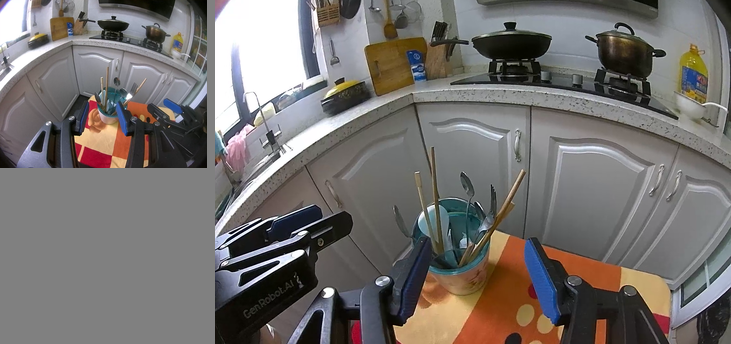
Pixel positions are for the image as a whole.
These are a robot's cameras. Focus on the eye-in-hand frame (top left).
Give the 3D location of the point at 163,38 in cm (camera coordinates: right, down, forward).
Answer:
(57.9, -44.6, 49.7)

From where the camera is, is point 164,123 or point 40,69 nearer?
point 164,123

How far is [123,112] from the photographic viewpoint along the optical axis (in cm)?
9.2

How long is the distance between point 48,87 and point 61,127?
0.544 metres

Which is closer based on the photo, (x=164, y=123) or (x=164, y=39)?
(x=164, y=123)

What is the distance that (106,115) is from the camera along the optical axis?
10.35 inches

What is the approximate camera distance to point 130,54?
1.740ft

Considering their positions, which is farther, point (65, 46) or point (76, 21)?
point (76, 21)

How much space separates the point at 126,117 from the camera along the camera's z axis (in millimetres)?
81

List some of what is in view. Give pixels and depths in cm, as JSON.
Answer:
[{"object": "patterned cloth", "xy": [103, 142], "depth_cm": 27.6}]

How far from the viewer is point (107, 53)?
58.0cm

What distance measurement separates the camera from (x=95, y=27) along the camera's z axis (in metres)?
0.919

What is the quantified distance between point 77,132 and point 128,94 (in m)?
0.246

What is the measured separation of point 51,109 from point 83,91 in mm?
481

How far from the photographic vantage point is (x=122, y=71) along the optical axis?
639 mm

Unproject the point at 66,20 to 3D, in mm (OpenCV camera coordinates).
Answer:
(-428, -771, 651)

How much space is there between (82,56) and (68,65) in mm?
152

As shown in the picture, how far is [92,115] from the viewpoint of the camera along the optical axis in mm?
376
